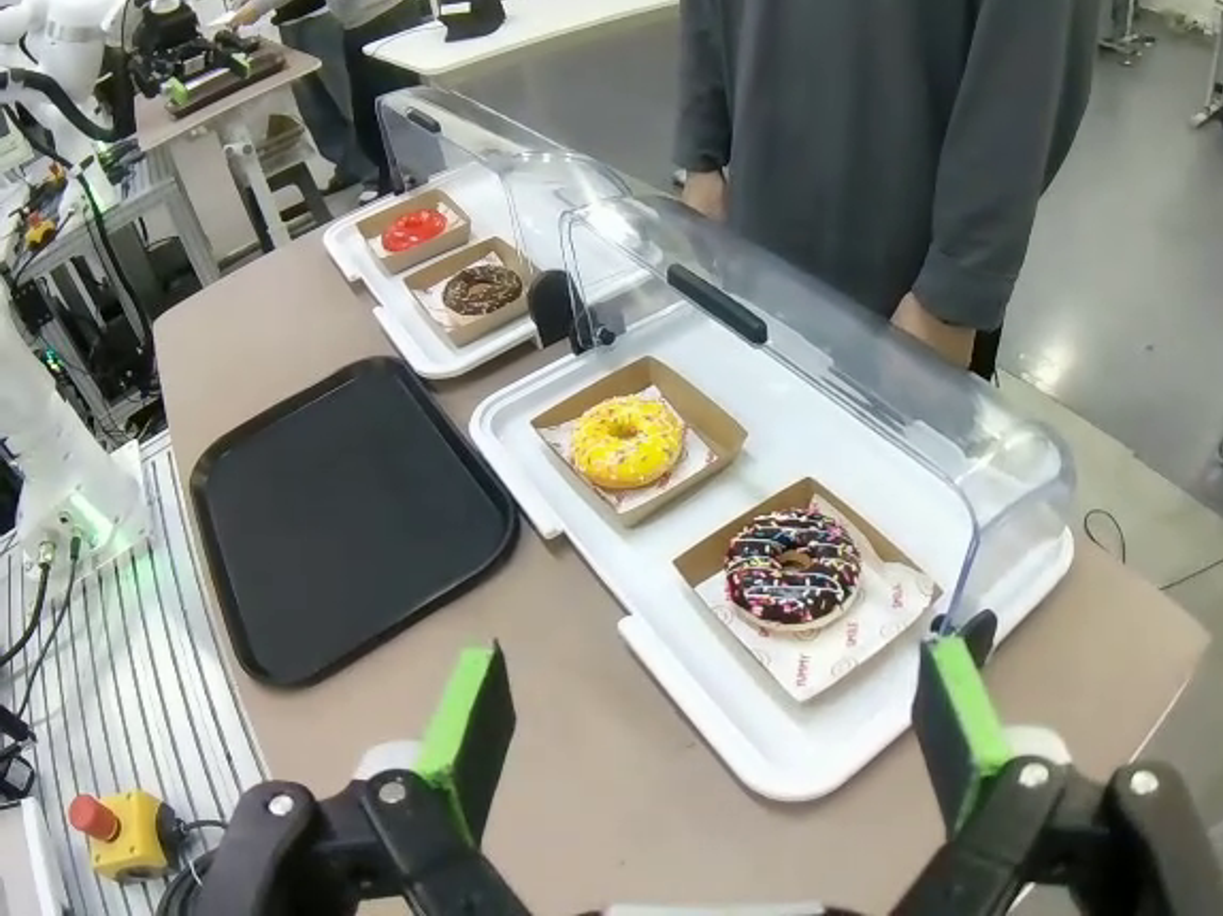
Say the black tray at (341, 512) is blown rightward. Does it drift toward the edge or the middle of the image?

the middle

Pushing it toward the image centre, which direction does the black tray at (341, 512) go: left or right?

right

